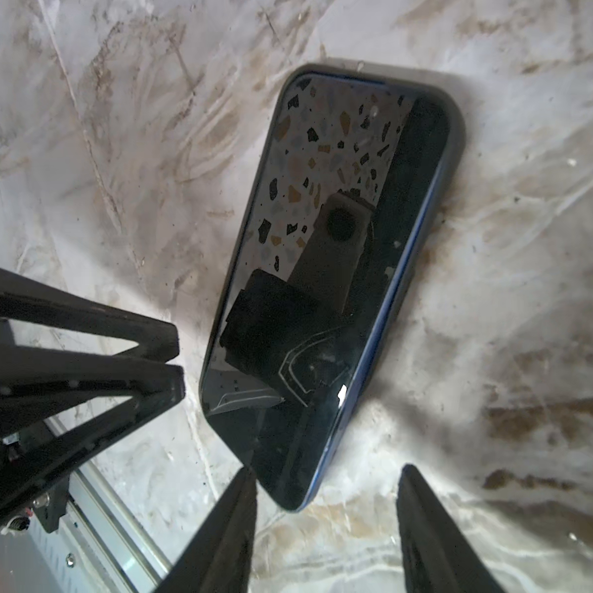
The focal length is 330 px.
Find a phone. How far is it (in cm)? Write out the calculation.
Position in the image: (361, 151)
Edges: (237, 456), (388, 79)
Size in pixels = √((388 - 237)² + (456 - 79)²) = 406 px
Real size ≈ 14.7 cm
Depth = focal length × real size / size in pixels = 330 × 14.7 / 406 = 11.9 cm
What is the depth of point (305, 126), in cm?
12.2
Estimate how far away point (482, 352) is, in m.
0.106
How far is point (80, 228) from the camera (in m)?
0.232
